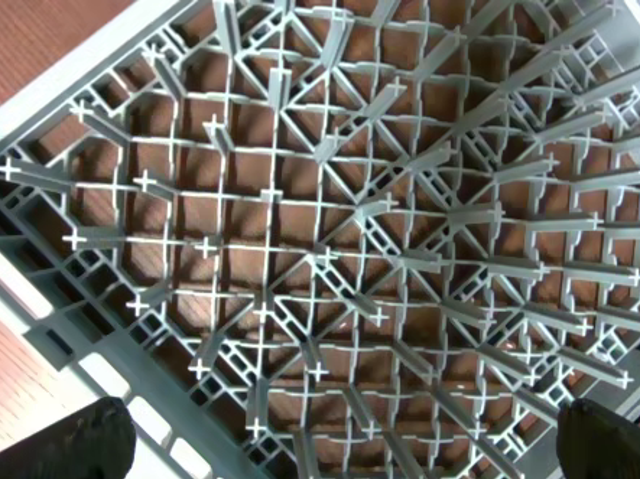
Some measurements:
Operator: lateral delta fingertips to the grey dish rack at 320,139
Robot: Left 18 mm.
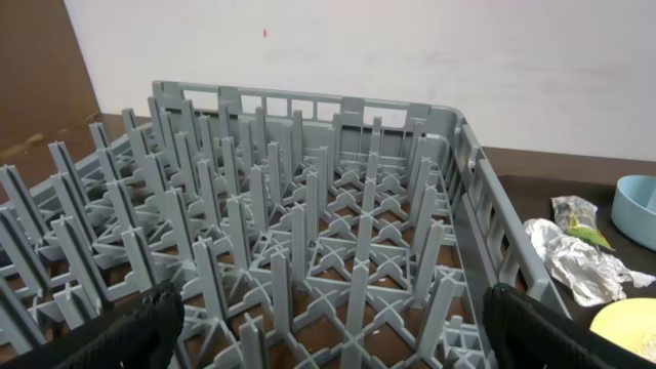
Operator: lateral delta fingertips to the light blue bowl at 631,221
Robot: Right 344 mm.
